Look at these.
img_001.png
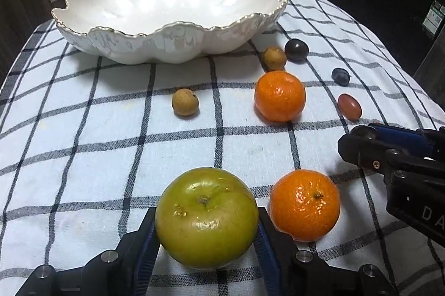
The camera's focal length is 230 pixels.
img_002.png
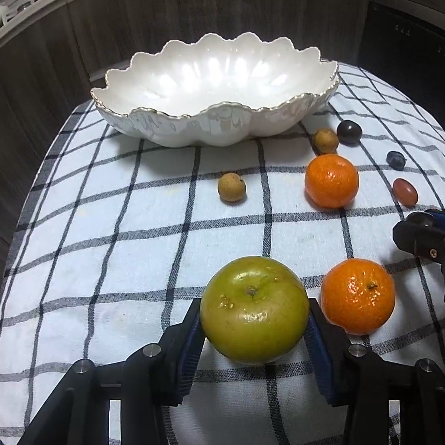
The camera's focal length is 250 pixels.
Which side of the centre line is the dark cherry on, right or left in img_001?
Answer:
Right
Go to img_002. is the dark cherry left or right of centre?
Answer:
Right
